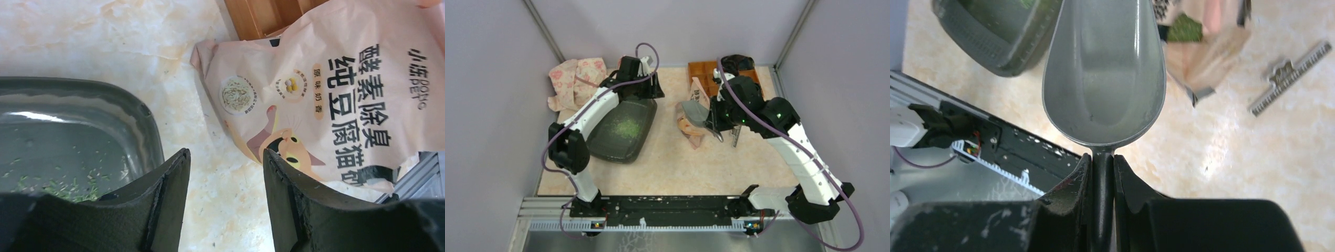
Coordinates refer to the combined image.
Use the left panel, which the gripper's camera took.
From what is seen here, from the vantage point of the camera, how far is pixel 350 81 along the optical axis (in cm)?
20.6

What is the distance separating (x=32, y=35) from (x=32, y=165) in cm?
14.0

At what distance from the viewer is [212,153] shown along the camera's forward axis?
0.34m

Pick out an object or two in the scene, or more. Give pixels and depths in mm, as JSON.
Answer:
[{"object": "peach bag", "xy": [324, 99], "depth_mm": 225}]

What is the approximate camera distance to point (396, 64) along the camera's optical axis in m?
0.19

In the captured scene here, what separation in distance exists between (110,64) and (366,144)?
0.31m

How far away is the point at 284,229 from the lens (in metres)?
0.09

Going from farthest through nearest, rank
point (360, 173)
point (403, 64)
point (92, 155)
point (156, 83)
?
1. point (156, 83)
2. point (92, 155)
3. point (360, 173)
4. point (403, 64)

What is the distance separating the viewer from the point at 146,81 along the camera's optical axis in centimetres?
29.4

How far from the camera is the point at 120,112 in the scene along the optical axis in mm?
213

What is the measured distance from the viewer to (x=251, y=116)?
29.1cm

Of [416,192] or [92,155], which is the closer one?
[92,155]

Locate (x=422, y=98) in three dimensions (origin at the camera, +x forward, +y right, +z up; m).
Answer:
(0.195, 0.171, 0.025)

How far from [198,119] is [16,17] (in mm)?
227

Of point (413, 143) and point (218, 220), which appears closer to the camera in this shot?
point (413, 143)

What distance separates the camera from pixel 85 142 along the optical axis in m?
0.27

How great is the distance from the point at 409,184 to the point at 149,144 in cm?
69.0

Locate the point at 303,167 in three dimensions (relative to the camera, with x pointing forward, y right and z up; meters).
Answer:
(0.258, 0.088, -0.047)
